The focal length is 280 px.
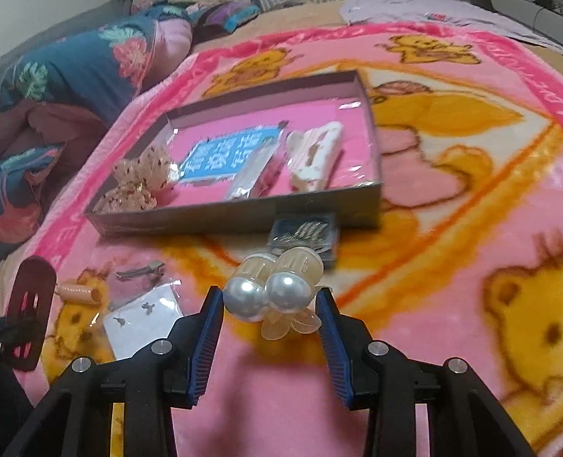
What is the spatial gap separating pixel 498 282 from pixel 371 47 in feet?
1.677

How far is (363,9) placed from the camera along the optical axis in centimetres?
74.6

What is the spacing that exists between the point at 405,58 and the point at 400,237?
0.398m

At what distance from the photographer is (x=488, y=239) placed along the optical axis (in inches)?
6.20

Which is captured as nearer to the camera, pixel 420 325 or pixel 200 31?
pixel 420 325

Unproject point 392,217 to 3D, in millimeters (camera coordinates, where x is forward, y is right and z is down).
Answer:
(196, 83, -8)

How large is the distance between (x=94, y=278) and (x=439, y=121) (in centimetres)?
40.6

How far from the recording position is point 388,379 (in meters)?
0.064

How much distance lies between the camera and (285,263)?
120 mm

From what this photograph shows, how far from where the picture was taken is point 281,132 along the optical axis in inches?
11.92

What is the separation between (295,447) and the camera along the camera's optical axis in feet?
0.373

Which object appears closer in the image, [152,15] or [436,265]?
[436,265]

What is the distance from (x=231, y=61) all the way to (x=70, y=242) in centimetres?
56.1

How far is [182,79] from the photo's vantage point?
0.584 meters

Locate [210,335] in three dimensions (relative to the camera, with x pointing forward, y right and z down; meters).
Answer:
(0.089, -0.024, 0.037)

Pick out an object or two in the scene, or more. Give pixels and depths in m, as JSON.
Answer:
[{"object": "pearl hair clip", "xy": [272, 291], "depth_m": 0.104}, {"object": "sequinned bow", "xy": [137, 184], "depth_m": 0.261}, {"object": "silver clip", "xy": [138, 273], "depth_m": 0.191}, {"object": "white clip", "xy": [315, 156], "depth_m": 0.215}, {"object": "blue card", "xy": [227, 153], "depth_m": 0.303}, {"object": "grey shallow box", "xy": [371, 196], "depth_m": 0.169}]

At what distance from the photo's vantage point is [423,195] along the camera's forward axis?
0.201m

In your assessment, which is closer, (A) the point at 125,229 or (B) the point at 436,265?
(B) the point at 436,265
